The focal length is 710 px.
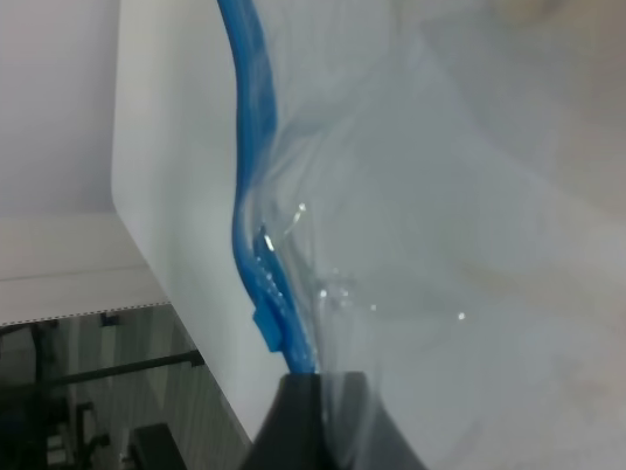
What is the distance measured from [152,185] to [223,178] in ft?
0.497

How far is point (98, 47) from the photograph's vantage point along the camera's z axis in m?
0.664

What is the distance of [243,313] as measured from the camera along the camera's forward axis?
0.479 m

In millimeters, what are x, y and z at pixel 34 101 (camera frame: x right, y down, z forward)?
(-262, -126, 672)

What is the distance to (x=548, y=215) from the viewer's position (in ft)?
0.823

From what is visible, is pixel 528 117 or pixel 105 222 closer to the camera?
pixel 528 117

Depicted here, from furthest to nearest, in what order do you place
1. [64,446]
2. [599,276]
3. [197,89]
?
1. [64,446]
2. [197,89]
3. [599,276]

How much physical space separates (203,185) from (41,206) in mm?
320

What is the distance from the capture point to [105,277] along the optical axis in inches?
52.48

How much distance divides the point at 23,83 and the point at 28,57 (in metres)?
0.027

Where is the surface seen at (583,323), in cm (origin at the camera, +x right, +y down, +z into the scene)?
(9.1, 3.0, 24.1)

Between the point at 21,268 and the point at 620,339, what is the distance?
118.5 cm

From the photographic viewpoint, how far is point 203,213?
0.518m

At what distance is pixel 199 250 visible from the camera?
53.5 centimetres

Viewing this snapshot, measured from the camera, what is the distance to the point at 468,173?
28.1 centimetres

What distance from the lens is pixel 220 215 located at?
0.494 meters

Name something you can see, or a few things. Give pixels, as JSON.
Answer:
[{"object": "strip", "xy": [256, 135]}]

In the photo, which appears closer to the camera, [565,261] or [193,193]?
[565,261]
